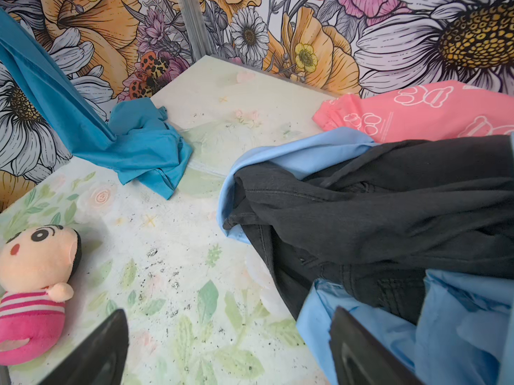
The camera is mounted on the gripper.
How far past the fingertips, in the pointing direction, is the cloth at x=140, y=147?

about 387 millimeters

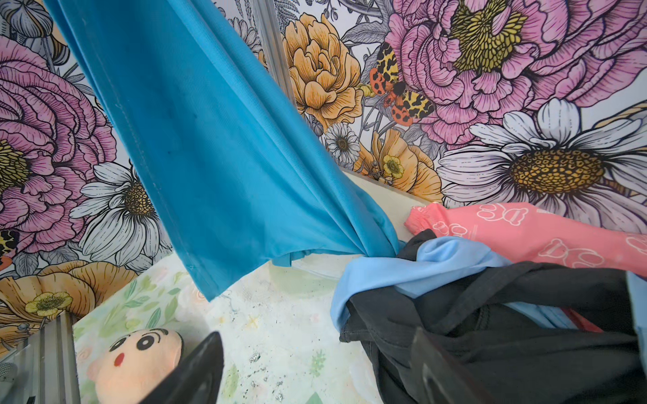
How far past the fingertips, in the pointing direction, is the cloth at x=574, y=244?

about 206 millimeters

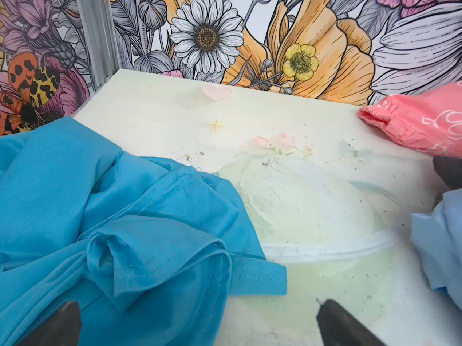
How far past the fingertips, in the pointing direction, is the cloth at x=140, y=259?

about 53 millimeters

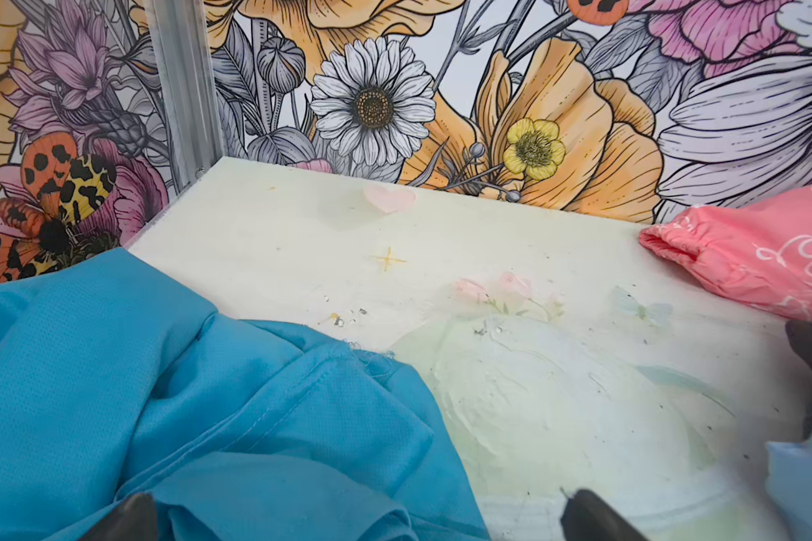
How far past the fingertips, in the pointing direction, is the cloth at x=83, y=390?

about 77 millimeters

